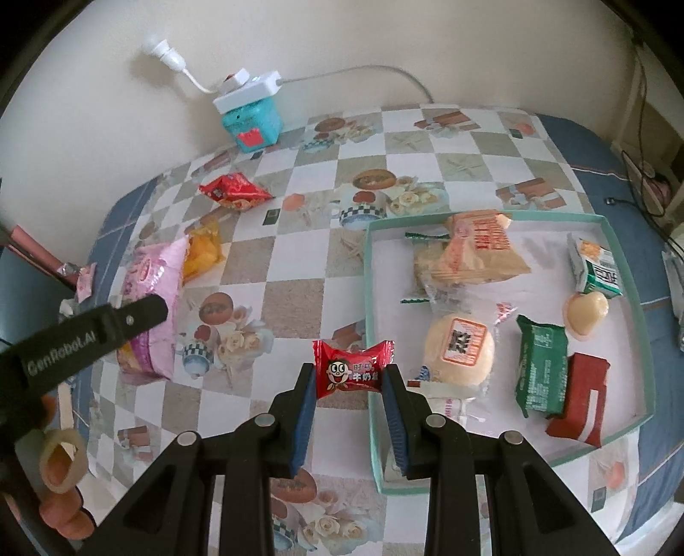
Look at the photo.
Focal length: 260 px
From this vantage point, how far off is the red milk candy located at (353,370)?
It's 12.0 centimeters away.
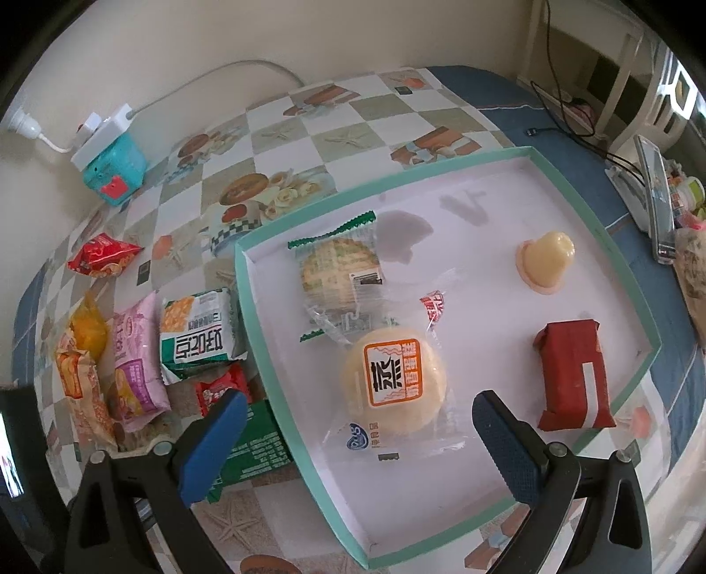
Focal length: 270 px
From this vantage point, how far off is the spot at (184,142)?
It's 28.6 centimeters away.
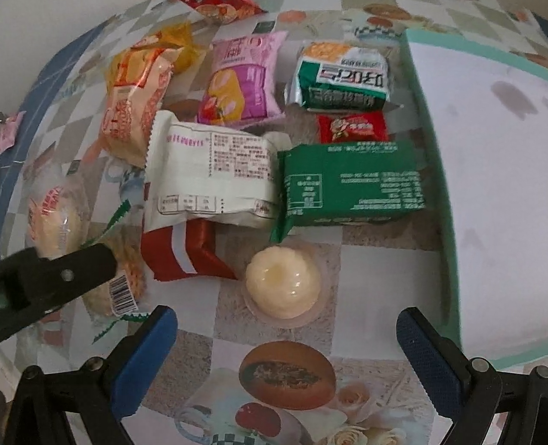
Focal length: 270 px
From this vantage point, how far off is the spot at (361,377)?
It's 11.6 centimeters away.
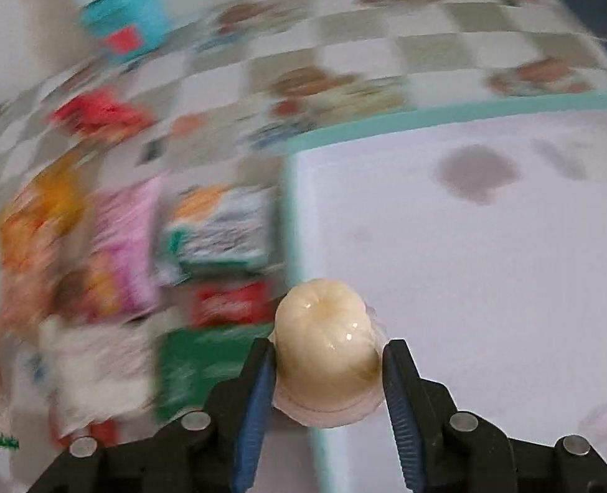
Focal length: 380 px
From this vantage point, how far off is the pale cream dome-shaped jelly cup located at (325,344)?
It's 9.7 centimeters away.
